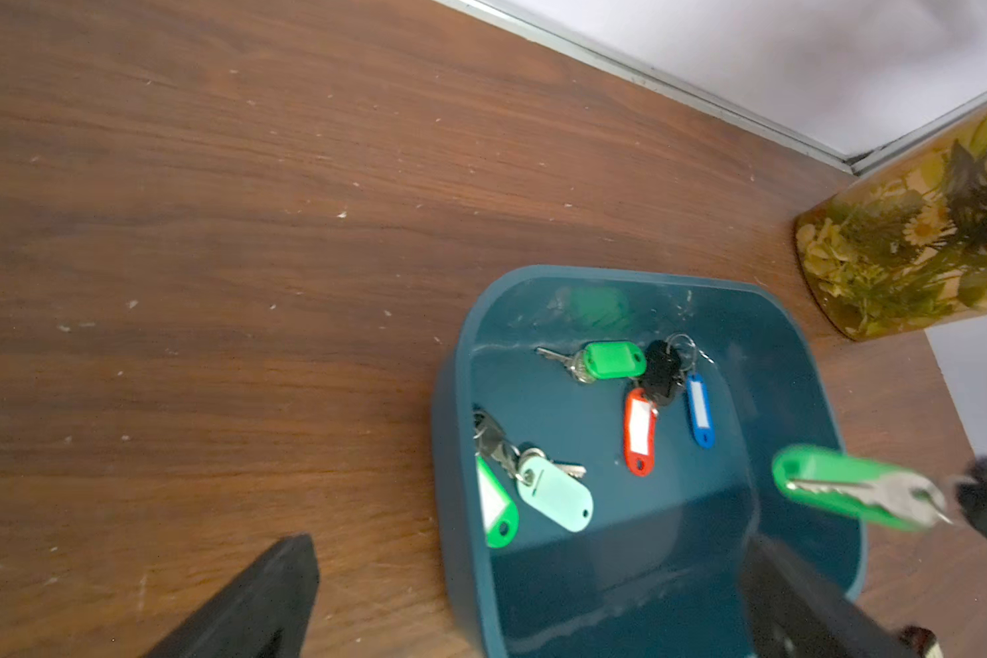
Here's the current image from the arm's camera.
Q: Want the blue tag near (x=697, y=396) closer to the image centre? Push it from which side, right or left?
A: Right
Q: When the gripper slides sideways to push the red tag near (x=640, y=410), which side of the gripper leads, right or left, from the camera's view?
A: Right
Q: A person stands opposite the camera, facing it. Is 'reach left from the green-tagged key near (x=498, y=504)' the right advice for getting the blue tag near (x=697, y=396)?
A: Yes
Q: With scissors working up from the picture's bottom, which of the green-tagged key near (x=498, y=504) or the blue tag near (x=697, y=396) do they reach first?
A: The green-tagged key
